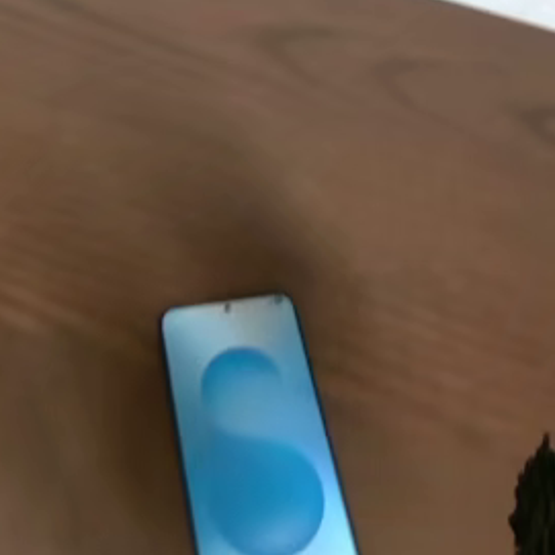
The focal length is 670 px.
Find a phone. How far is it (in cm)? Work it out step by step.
Position in the image: (271, 521)
Opposite edges: (183, 473), (330, 450)
Span in pixels = sqrt((330 - 183)**2 + (473 - 450)**2) = 149 px
Physical span ~ 7.3 cm
Distance from the camera = focal length * physical span / span in pixels = 670 * 7.3 / 149 = 32.8 cm
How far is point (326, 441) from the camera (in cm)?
32.8
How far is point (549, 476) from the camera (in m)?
0.087
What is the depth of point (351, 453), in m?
0.336
